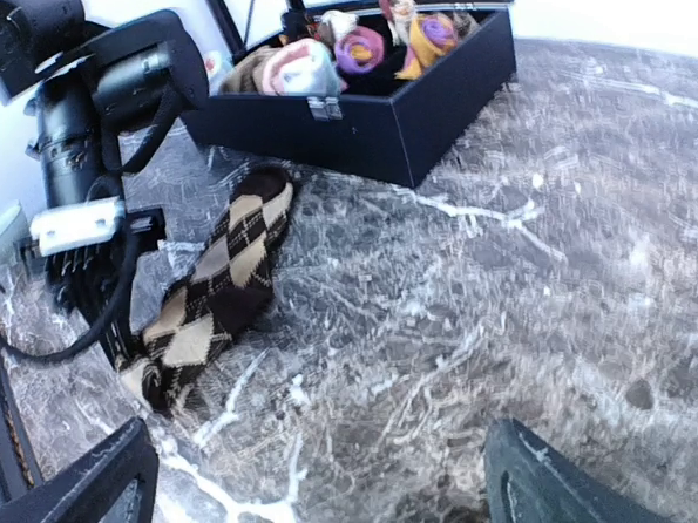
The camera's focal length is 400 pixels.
Compared with the jaws, the black box at [390, 136] is off to the right.
Along where the gripper points, the separation between its tips and the black box at [390, 136] is 21.6 centimeters.
In the wrist view, the vertical jog that puts the tool tip in line with the black box at [390, 136] is 3.7 centimeters up.
